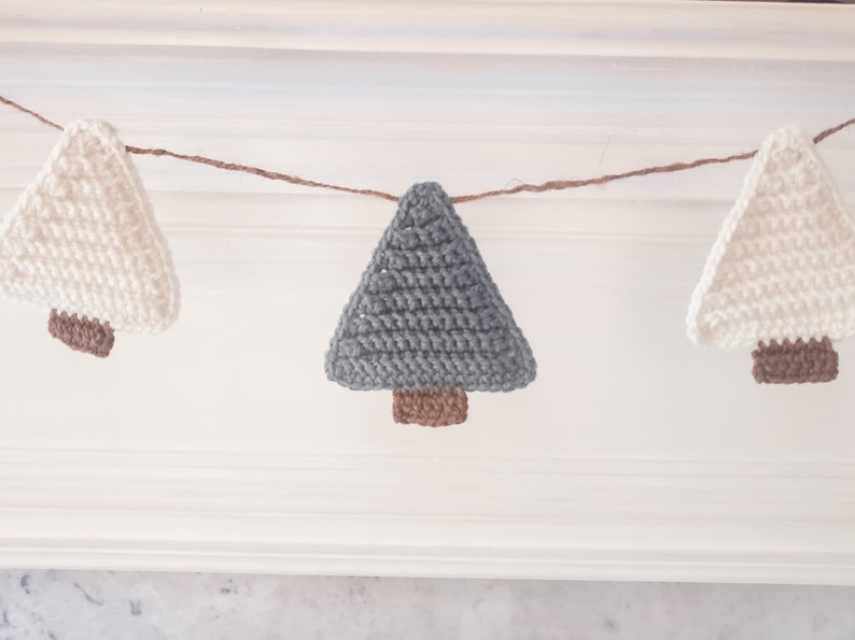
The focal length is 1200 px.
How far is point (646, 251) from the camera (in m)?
0.679
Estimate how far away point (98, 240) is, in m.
0.582
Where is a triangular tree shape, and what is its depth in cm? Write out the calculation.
Position in the image: (428, 318)
Edges: (415, 185), (440, 424)
Span in the image = √((440 − 415)² + (424 − 185)²) = 240 px
Actual span ≈ 11.4 cm
Depth = focal length × actual span / span in the image = 1200 × 11.4 / 240 = 57.0 cm
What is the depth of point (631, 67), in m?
0.616
